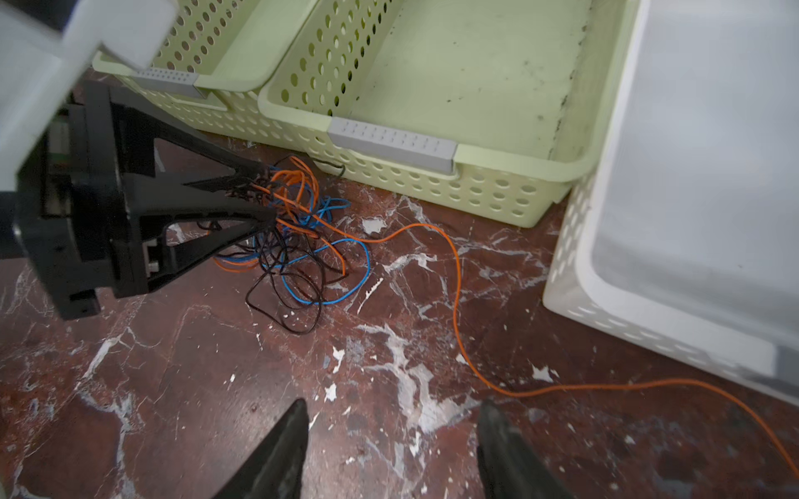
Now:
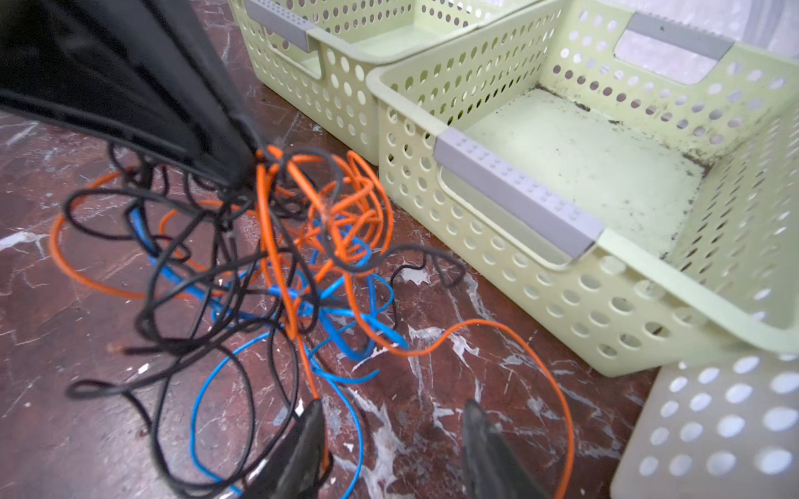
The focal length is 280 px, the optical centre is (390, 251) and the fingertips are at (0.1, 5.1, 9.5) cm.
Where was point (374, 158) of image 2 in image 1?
[303, 149]
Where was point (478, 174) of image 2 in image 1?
[366, 145]
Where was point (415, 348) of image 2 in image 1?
[393, 278]
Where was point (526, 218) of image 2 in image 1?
[410, 160]
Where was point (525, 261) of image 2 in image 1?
[436, 180]
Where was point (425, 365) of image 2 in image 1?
[403, 285]
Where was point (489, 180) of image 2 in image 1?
[374, 147]
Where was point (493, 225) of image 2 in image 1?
[402, 167]
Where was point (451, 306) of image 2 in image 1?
[407, 235]
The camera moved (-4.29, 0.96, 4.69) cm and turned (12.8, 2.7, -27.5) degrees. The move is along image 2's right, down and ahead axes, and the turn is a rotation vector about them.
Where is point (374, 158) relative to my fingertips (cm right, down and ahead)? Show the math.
Match in image 1: (303, 149)
Lens distortion: small, but non-square pixels can throw off triangulation
Estimated depth ≈ 23.3 cm
Right of the camera ≈ -1.4 cm
Down from the camera ≈ -7.2 cm
Offset = (right, down, depth) - fingertips = (-1.4, -7.2, 23.3) - (0.1, 5.1, 9.5) = (-1.5, -12.3, 13.8) cm
Would closing now pinch that exact spot? no
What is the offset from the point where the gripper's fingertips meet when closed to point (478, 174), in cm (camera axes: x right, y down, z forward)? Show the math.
Match in image 1: (366, 145)
Lens distortion: small
With the camera's turn undone = (366, 145) rotated by (-12.8, -2.7, 27.5) degrees = (389, 208)
Disparity in x = 389 - 478 = -89 px
Pixels from centre = 389 - 390 = -1 px
Depth = (focal length × move right - pixels from centre × move ahead) / disparity = (280 × (-4.29) - (-1) × 4.69) / (-89) = (-1201.2 - (-4.69)) / (-89) = -1196.51 / (-89) = 13.4 cm
Right of the camera ≈ 4.2 cm
Down from the camera ≈ -3.5 cm
Offset = (right, down, depth) - fingertips = (4.2, -3.5, 13.4) - (0.1, 5.1, 9.5) = (4.1, -8.6, 3.9) cm
Would closing now pinch that exact spot? no
